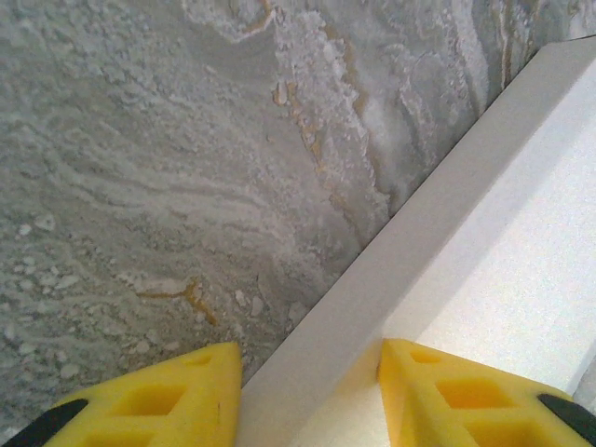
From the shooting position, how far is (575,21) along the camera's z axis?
15.7 centimetres

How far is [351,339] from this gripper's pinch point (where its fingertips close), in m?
0.012

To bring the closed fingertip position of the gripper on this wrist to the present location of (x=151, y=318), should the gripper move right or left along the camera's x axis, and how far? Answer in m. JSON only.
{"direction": "left", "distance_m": 0.036}

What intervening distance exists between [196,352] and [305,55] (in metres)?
0.076

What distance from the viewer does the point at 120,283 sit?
0.079 m

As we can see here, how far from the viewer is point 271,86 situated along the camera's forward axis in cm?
8.8

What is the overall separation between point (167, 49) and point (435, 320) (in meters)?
0.094

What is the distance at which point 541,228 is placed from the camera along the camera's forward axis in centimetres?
12.1

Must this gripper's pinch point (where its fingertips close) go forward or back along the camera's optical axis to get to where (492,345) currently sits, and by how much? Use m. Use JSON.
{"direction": "forward", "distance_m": 0.026}

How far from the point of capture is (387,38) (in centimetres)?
10.4

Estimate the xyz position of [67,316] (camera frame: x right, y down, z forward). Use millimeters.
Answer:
(-48, 19, 74)

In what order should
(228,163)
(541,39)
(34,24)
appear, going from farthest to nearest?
(541,39) > (228,163) > (34,24)

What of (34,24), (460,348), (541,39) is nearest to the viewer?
(34,24)

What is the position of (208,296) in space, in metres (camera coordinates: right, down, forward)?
(-0.023, 0.018, 0.091)

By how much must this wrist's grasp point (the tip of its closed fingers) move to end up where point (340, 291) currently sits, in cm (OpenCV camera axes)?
(1.0, -1.5, 1.4)

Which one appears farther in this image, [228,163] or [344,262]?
[344,262]

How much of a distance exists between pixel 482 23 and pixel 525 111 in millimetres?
34

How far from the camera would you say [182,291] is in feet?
0.284

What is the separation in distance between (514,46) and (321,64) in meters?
0.091

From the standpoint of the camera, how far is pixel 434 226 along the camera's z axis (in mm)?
106

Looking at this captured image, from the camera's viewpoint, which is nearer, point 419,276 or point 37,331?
point 37,331

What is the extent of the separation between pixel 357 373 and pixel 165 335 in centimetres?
4.8

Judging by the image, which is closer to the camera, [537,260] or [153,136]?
[153,136]

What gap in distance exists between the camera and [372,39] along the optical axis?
0.331 ft

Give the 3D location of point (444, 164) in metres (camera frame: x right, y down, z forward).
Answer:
(0.049, -0.020, 0.125)

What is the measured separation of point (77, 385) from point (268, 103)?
76mm

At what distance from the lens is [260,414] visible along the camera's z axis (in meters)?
0.092
